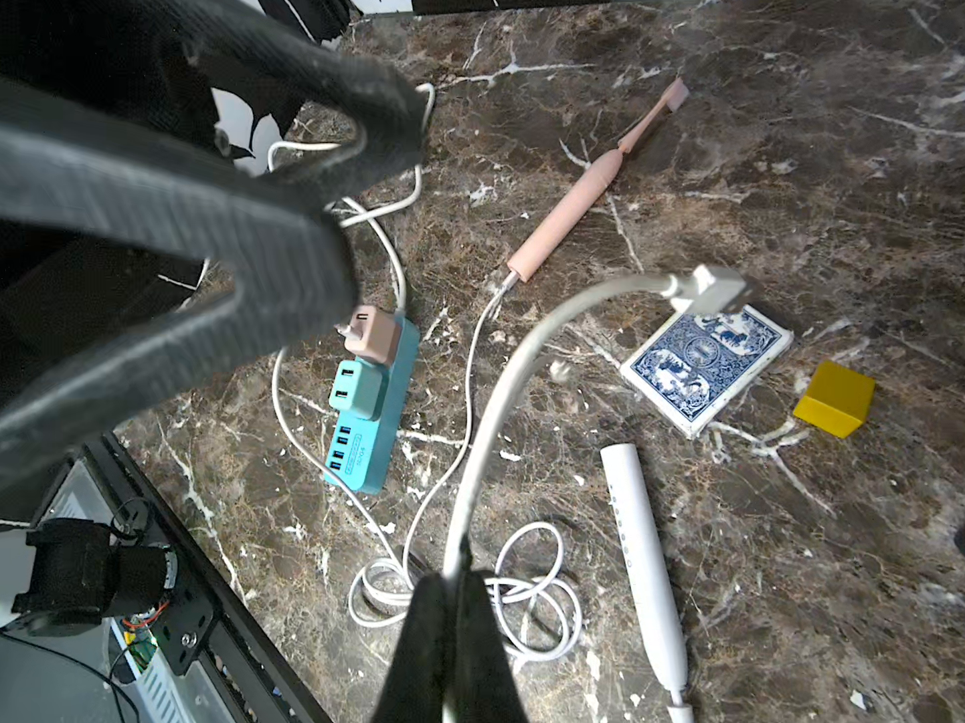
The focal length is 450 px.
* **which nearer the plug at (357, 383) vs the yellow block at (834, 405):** yellow block
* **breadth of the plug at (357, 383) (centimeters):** 4.2
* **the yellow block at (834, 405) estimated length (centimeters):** 4.2
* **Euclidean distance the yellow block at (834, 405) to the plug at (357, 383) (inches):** 12.7
